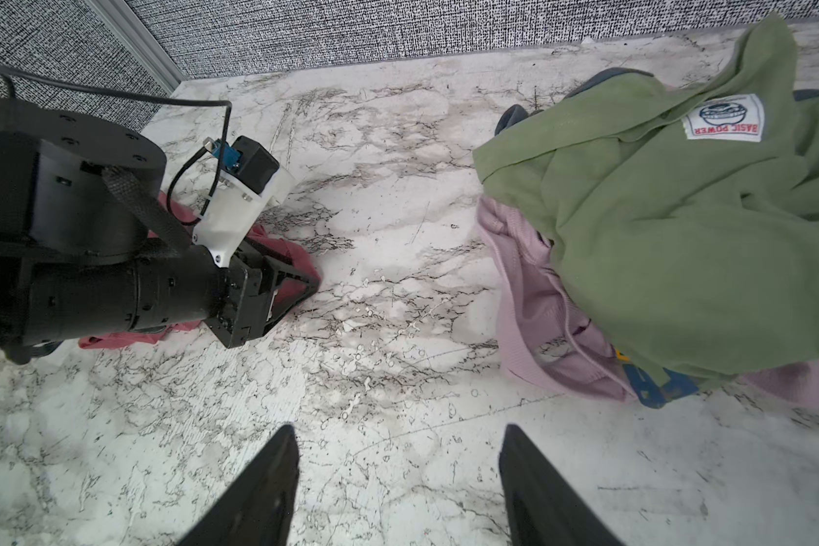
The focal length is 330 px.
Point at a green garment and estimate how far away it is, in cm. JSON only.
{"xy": [712, 257], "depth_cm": 16.7}
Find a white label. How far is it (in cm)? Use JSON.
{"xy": [731, 117], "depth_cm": 20.5}
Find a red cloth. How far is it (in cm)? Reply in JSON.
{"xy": [279, 245], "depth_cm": 34.4}
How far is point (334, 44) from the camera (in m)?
0.570
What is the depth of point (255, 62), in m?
0.647
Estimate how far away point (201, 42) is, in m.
0.650
